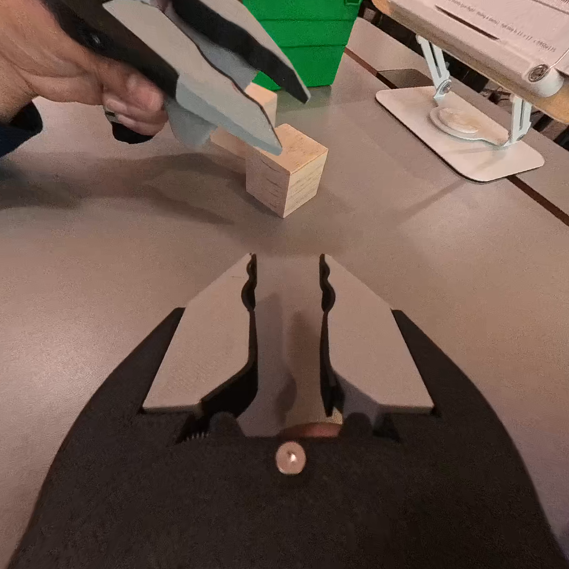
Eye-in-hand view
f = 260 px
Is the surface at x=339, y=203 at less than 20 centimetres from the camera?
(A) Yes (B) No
(B) No
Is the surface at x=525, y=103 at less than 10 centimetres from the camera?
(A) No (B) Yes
(A) No
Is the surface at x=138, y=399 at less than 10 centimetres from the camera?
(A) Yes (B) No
(A) Yes
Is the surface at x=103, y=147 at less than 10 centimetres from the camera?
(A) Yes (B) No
(B) No
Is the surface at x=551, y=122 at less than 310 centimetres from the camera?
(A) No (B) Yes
(B) Yes
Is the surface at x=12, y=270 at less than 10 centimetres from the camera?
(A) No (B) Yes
(A) No
